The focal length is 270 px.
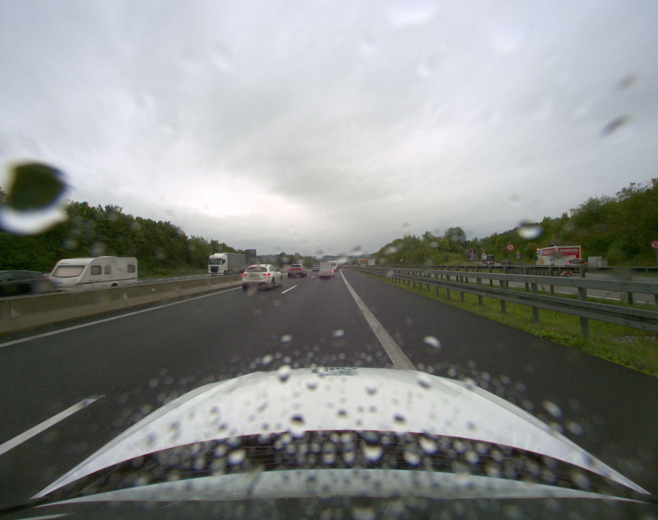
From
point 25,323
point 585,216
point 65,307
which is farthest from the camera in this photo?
point 585,216

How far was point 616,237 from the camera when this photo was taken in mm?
37555

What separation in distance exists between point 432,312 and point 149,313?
908 centimetres

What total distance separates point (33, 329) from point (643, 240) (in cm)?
5263

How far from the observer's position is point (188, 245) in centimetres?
7462

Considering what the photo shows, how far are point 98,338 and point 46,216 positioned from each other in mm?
44012

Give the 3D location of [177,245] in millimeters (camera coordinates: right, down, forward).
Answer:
(-35807, -3434, 65171)

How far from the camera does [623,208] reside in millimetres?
34501

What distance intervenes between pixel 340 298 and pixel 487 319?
620 centimetres

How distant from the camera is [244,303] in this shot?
11.2 metres

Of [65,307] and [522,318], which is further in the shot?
[65,307]

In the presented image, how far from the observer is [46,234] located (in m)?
36.8

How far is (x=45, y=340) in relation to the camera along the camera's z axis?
231 inches

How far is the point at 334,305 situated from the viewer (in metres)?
10.2

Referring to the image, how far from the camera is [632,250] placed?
113 ft

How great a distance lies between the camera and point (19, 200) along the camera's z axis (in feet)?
113

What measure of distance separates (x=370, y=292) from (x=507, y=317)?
7562 millimetres

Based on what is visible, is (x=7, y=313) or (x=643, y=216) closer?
(x=7, y=313)

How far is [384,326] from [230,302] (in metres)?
7.38

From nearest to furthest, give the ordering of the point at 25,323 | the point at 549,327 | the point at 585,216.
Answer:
the point at 549,327 < the point at 25,323 < the point at 585,216

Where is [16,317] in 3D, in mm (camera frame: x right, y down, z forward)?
(-7666, 1385, 6797)

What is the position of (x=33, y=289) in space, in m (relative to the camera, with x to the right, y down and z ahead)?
(-15.75, 1.55, 14.74)
